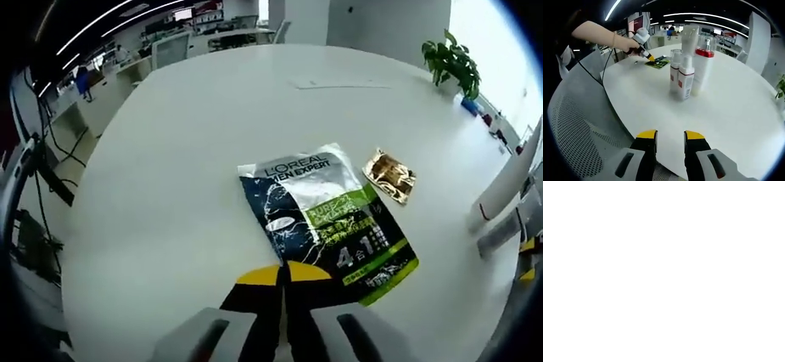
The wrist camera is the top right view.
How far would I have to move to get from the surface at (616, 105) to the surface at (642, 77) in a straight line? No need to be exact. ~15 centimetres
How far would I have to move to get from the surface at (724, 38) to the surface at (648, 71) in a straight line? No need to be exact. ~562 centimetres
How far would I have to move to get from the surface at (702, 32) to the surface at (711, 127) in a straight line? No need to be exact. ~596 centimetres
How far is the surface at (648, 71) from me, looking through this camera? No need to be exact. ~34 centimetres
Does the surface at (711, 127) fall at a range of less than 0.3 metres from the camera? yep
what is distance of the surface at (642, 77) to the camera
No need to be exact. ~30 centimetres
